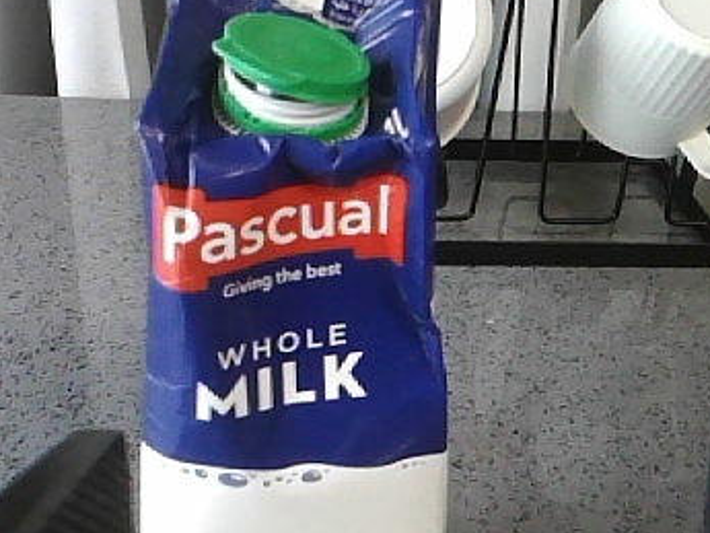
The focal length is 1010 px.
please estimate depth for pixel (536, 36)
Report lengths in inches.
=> 22.5 in
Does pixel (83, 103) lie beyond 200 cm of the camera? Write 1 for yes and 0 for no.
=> 0
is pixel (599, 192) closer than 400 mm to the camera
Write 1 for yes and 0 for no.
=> 0
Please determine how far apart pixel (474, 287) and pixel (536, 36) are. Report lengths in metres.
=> 0.175 m
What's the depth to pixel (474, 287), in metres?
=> 0.483 m
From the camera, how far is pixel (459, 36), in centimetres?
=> 40.2 cm
